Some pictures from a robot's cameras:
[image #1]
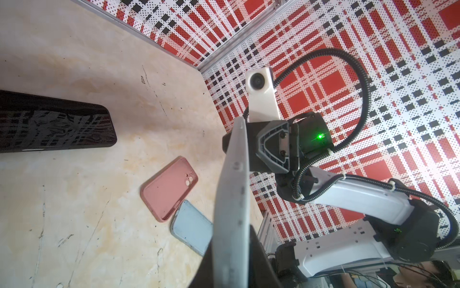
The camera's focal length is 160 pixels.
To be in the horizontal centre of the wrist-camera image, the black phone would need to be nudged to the right.
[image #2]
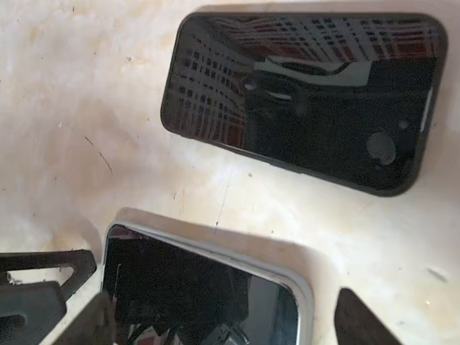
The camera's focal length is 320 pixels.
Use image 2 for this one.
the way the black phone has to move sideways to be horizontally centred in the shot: left.
